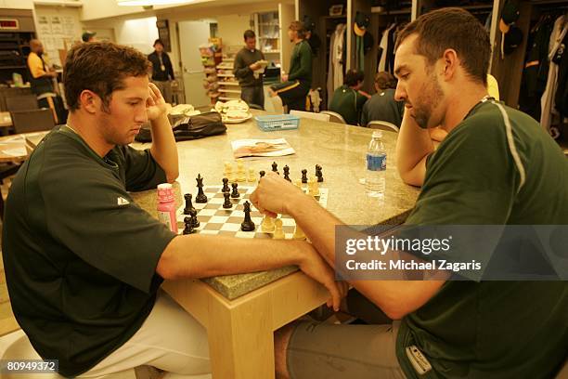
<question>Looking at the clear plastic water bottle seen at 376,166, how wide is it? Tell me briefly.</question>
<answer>0.2 feet or so.</answer>
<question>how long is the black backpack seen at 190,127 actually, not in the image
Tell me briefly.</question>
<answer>Probably 1.3 feet.</answer>
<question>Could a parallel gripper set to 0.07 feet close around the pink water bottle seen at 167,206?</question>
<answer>no</answer>
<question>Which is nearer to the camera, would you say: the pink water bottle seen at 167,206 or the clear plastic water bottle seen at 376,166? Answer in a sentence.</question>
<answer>That would be the pink water bottle.</answer>
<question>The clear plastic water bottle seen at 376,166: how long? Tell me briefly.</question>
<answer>Around 0.7 feet long.</answer>
